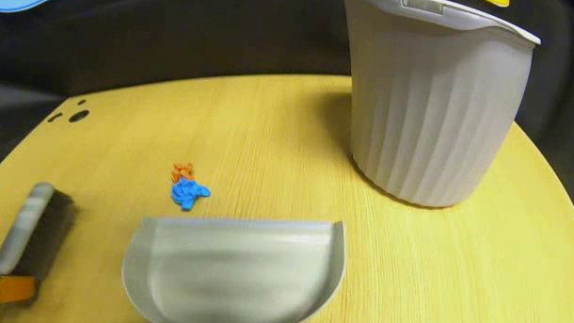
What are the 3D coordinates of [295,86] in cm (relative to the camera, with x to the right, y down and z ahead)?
(2.5, -17.0, 59.0)

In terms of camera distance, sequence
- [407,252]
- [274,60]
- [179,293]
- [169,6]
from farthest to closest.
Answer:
[274,60], [169,6], [407,252], [179,293]

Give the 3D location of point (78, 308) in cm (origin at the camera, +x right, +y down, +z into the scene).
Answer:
(-20.1, 16.4, 21.1)

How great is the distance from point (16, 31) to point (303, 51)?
0.61 m

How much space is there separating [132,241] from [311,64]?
19.93 inches

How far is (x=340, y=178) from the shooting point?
382 mm

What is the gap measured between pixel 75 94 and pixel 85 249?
550 millimetres

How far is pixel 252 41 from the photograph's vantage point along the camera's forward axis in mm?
537

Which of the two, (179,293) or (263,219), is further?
(263,219)

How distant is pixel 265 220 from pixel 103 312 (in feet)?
0.65

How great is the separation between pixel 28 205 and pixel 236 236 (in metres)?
0.23

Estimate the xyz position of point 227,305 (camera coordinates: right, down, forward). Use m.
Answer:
(-0.047, 0.143, 0.234)

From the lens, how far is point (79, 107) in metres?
0.58

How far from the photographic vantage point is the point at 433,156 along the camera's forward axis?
27.6cm

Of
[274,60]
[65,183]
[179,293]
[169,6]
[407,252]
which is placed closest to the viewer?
[179,293]

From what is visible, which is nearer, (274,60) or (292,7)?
(292,7)

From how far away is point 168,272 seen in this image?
254 mm

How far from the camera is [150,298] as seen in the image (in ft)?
0.74

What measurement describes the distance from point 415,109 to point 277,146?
224 mm

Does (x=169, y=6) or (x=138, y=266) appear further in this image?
(x=169, y=6)

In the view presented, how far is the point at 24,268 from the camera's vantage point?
204 mm

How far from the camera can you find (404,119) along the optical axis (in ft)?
0.88

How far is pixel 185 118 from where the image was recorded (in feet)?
1.63
